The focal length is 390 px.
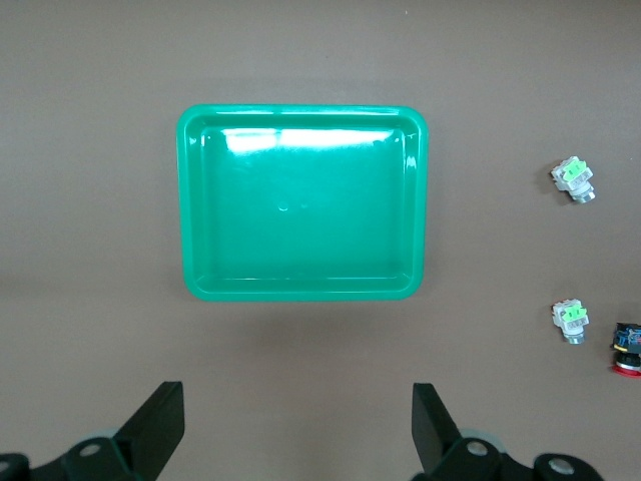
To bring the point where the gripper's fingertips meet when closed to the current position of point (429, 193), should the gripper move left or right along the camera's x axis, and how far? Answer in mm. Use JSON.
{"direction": "right", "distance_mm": 162}

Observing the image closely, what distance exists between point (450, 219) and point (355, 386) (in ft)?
0.97

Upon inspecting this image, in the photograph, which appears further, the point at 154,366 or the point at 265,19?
the point at 154,366

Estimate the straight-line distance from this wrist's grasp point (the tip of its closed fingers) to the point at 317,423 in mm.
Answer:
508

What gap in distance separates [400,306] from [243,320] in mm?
237

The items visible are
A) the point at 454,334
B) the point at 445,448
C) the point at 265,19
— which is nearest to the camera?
the point at 445,448

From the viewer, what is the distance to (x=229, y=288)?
55.0 centimetres

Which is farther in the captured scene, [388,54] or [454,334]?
[454,334]

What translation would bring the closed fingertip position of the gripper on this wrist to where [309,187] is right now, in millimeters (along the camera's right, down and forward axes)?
(-9, -143, 385)

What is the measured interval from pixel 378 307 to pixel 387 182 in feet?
0.61

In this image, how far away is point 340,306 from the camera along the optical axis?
585mm

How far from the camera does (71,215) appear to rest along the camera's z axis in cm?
54.5

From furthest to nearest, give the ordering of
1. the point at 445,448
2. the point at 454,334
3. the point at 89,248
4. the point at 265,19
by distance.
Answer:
1. the point at 454,334
2. the point at 89,248
3. the point at 265,19
4. the point at 445,448

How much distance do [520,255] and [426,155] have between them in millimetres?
214

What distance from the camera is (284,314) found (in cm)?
58.4

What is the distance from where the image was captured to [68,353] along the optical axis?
0.58 m

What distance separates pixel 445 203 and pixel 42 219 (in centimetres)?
57.5

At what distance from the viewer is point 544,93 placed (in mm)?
537

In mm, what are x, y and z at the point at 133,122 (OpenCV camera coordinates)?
(-258, -166, 524)

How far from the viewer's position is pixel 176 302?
57.4cm

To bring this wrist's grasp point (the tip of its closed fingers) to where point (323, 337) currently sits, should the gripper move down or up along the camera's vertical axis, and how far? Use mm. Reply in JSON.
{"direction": "down", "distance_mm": 79}

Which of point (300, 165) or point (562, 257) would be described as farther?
point (562, 257)

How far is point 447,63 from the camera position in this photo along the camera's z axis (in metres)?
0.53

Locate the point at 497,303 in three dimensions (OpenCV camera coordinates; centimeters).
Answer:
(26.7, 9.0, 59.4)

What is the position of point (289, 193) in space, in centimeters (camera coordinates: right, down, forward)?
(-4.8, -7.2, 54.9)

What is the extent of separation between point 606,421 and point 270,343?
1.874 ft

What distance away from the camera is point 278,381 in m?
0.60
